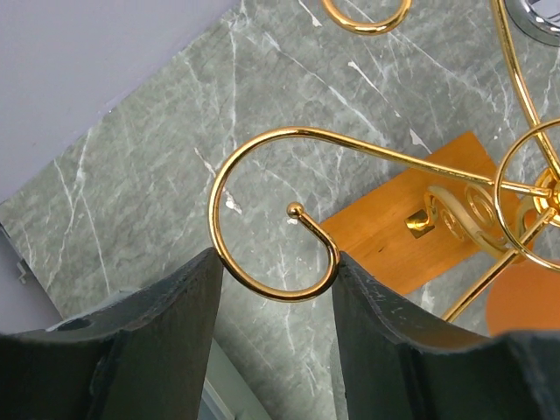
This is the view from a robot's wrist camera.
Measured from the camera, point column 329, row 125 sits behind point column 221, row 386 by 3.3 inches.
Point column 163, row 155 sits 19.6 inches from the camera.
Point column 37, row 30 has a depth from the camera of 14.5 inches.
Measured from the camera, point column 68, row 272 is 20.0 inches away.
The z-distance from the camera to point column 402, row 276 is 16.7 inches.
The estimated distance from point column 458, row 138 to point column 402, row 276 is 6.8 inches.
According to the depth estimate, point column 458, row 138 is 17.0 inches from the camera.
